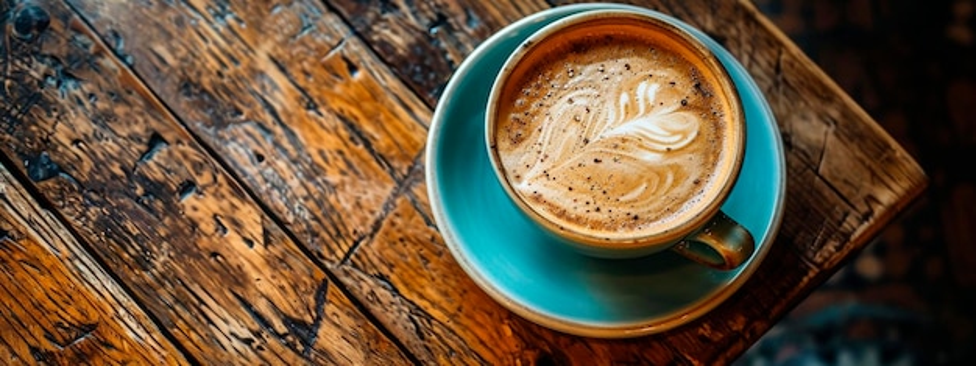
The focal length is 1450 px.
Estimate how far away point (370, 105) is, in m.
0.62
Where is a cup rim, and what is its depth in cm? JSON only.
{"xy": [622, 240], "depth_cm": 54.0}
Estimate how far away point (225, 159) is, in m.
0.62
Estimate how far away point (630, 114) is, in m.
0.57
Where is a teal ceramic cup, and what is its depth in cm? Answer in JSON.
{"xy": [622, 137], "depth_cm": 56.2}
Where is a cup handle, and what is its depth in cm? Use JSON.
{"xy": [717, 243], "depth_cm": 54.5}
